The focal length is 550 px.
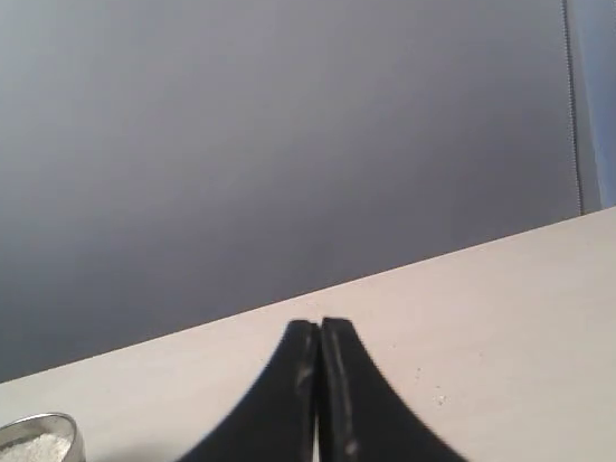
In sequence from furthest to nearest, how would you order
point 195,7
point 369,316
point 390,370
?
point 195,7, point 369,316, point 390,370

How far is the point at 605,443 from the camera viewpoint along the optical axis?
0.374 meters

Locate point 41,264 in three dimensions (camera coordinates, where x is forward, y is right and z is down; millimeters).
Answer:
(987, -464, 58)

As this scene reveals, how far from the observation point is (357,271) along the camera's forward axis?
102.3 cm

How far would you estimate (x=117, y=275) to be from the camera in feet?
3.274

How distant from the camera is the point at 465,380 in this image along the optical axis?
0.471 metres

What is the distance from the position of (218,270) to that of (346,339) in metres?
0.917

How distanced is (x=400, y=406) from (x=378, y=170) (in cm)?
89.5

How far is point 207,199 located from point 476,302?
53.7 cm

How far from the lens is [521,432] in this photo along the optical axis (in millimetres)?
404

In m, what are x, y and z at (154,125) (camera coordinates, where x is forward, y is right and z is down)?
(0.919, -0.254, -0.175)

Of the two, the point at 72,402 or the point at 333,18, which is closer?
the point at 72,402

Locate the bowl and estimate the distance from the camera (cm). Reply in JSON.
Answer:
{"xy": [22, 458], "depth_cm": 49.1}

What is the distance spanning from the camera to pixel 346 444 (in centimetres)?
7.3

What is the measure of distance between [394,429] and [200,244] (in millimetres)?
934

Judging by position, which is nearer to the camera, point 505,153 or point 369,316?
point 369,316

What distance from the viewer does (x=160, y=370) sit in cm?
65.1

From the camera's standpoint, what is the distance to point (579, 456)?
370 millimetres
